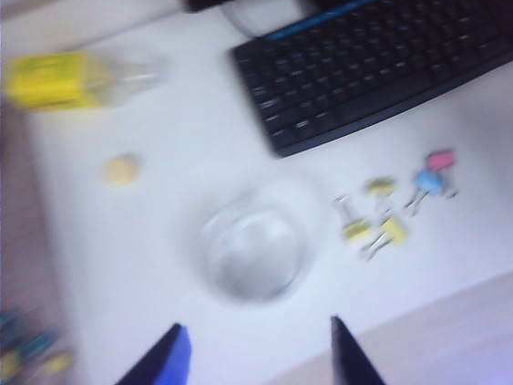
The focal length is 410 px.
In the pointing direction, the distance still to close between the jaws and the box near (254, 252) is 11 inches.
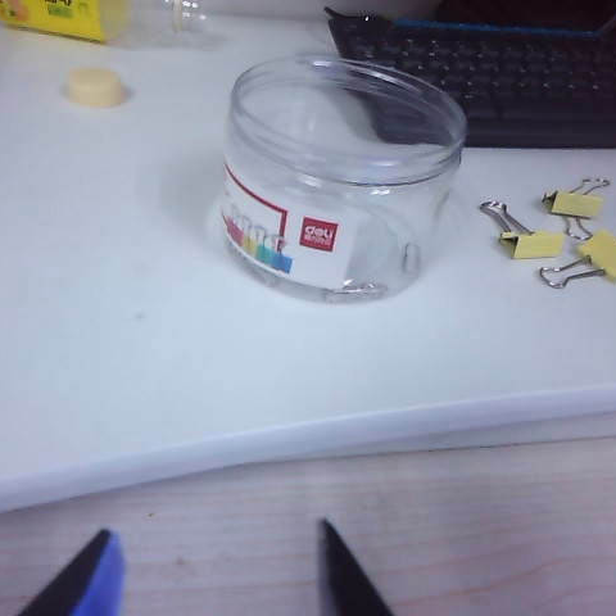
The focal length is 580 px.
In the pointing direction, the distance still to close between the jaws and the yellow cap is 12 inches.
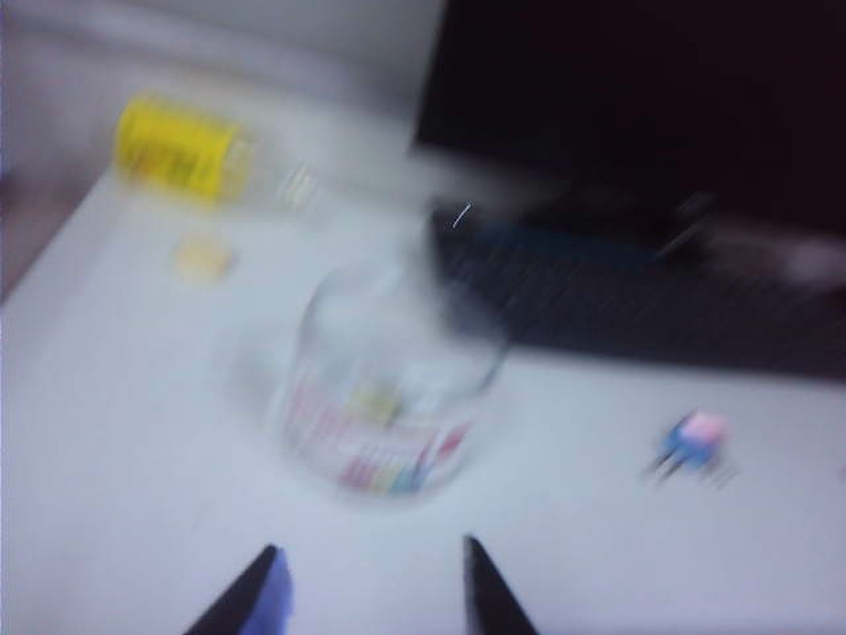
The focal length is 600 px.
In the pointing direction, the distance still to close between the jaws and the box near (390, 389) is 5 inches.
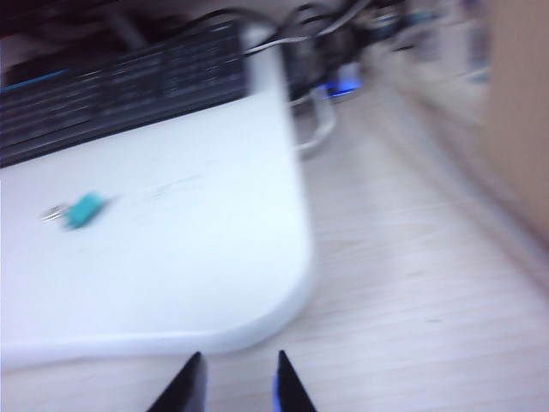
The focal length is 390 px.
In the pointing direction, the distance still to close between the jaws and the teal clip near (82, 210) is 6 inches.
